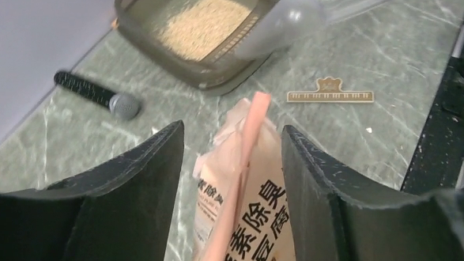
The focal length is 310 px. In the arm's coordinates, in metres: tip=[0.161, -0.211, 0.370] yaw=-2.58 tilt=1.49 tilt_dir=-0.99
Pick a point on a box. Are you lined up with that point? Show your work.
Box: at (180, 58)
Where the gripper would land if it went straight down: (271, 217)
Error right in the picture ~ -0.164 m
Error up in the picture ~ 0.297 m
Picture right, in the arm's axes = (cos(yaw), sin(yaw)) = (cos(-2.58), sin(-2.58)) = (-0.846, -0.533)
Picture up, in the arm's axes = (-sin(yaw), cos(yaw)) = (0.533, -0.846)
Move = error right * picture right + error up * picture up = -0.164 * (-0.846, -0.533) + 0.297 * (0.533, -0.846) = (0.297, -0.164) m
Target = tip + move = (0.161, -0.211) + (0.297, -0.164) = (0.458, -0.375) m
Length of the move = sqrt(0.297**2 + (-0.164)**2) = 0.339 m
Lined up (within 0.02 m)? 0.339 >= 0.02, so no
